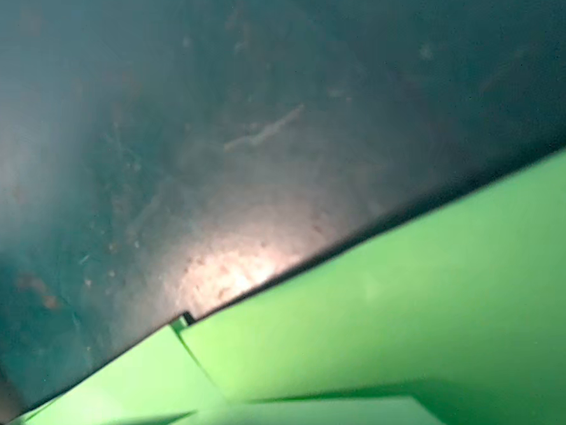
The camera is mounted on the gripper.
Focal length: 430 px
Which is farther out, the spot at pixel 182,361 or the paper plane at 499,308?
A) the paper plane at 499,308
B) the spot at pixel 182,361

B)

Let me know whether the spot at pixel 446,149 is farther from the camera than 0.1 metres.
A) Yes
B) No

B)

